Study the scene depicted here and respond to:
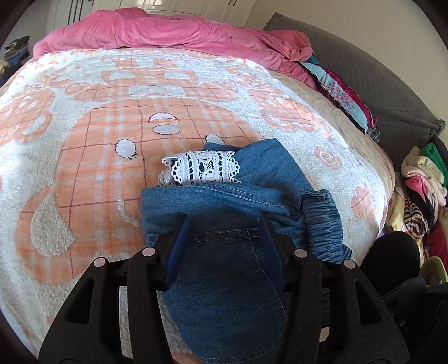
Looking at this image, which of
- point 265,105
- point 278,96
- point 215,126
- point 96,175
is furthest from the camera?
point 278,96

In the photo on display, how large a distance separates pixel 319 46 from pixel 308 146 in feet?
5.359

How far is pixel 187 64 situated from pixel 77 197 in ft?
1.461

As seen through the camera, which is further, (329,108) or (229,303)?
(329,108)

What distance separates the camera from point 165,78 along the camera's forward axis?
30.5 centimetres

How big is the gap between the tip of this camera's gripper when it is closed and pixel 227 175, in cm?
4.3

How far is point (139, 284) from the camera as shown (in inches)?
2.02

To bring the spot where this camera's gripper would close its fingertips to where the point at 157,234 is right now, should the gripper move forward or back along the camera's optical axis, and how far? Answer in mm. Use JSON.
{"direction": "back", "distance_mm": 23}

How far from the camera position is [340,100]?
31.85 inches

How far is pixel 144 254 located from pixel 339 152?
45.1cm

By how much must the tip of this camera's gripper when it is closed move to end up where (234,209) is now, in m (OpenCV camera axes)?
(0.008, -0.012, -0.005)

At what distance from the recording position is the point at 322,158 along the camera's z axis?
11.83 inches

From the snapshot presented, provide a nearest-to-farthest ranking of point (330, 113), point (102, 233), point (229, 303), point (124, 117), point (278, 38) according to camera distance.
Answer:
point (229, 303) → point (102, 233) → point (124, 117) → point (330, 113) → point (278, 38)

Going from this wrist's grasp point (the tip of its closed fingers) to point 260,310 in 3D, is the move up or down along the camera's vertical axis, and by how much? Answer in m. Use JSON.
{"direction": "down", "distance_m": 0.048}

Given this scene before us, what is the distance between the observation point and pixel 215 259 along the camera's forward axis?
0.334ft

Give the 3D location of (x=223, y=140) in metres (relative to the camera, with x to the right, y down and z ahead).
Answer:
(-0.001, -0.054, 0.235)

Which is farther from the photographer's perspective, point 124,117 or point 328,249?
point 124,117

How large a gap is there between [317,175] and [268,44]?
3.378ft

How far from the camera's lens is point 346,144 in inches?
16.91

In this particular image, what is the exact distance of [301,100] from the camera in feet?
1.731

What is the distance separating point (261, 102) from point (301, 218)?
0.320 metres

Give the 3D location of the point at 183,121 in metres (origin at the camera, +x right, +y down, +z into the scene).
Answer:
(-0.058, -0.082, 0.231)

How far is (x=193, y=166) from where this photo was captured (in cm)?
13.3

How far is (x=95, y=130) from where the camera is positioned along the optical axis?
0.166 metres

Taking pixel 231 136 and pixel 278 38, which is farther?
pixel 278 38

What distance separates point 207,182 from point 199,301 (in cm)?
8.7

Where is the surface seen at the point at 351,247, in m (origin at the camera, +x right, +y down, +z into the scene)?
(0.180, 0.097, 0.181)
